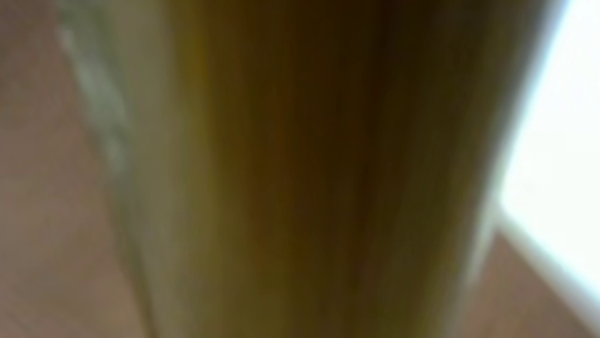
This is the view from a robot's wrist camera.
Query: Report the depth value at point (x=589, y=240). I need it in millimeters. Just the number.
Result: 407
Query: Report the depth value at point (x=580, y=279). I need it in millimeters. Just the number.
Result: 451
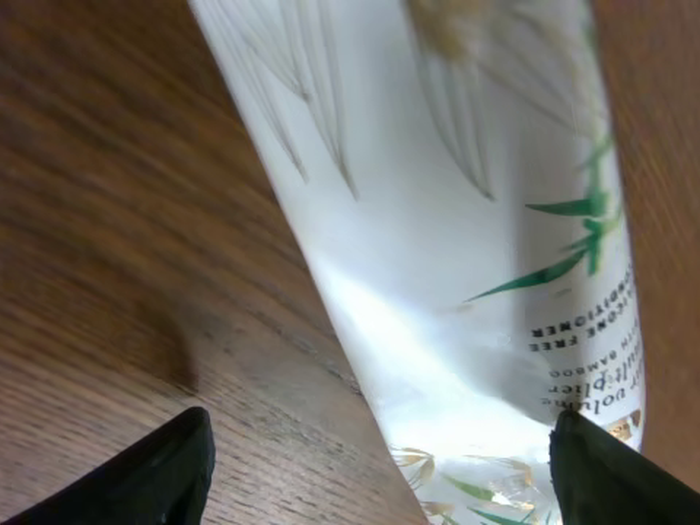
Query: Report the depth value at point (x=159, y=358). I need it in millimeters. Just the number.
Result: 100
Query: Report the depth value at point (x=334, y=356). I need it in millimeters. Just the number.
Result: 115
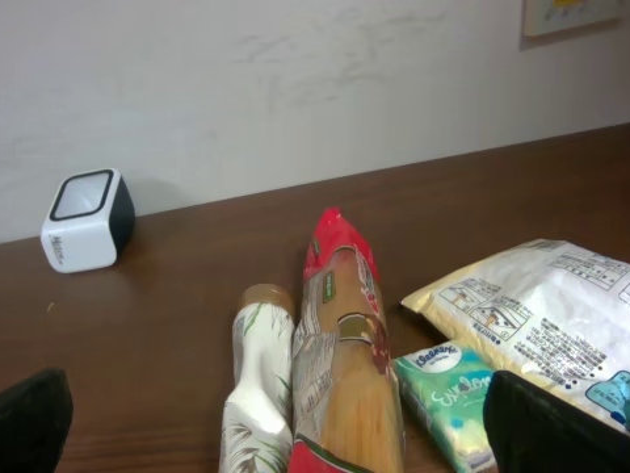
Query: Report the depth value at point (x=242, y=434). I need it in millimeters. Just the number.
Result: 218
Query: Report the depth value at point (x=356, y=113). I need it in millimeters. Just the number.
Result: 587
